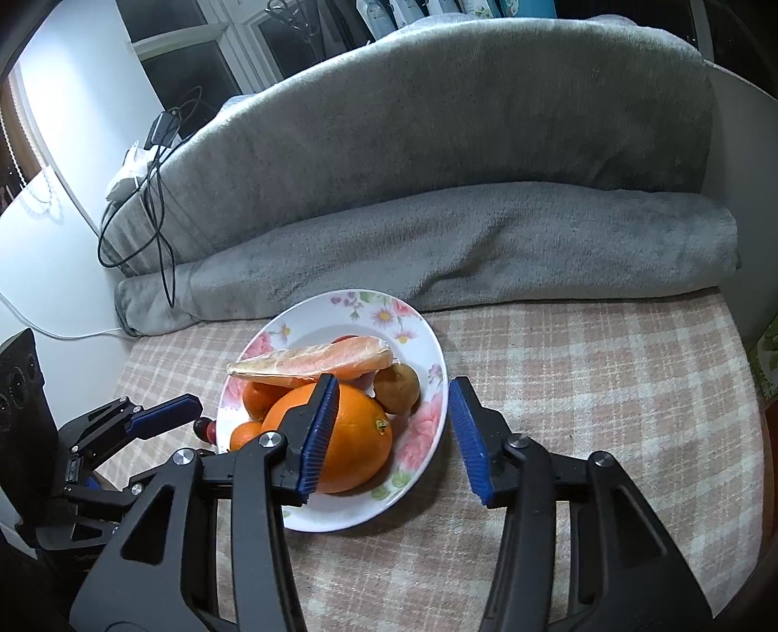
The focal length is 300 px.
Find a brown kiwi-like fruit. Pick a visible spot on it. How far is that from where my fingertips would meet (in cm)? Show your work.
Where the fingertips would meet: at (393, 389), depth ≈ 12.9 cm
Brown kiwi-like fruit: at (397, 387), depth ≈ 15.9 cm
Forward = object depth - fingertip depth = 15.9 - 12.9 = 3.0 cm
Right of the fingertips ≈ 0.2 cm
Down from the fingertips ≈ 0.7 cm
Distance = √(forward² + right² + down²) = √(3.0² + 0.2² + 0.7²) = 3.1 cm
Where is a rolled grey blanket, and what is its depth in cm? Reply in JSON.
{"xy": [486, 243], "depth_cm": 20.0}
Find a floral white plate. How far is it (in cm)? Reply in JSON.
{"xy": [420, 465], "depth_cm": 13.6}
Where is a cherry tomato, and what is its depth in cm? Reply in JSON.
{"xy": [209, 428], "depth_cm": 20.5}
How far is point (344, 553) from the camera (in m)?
0.14
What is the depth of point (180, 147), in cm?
22.5
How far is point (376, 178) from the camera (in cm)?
22.1
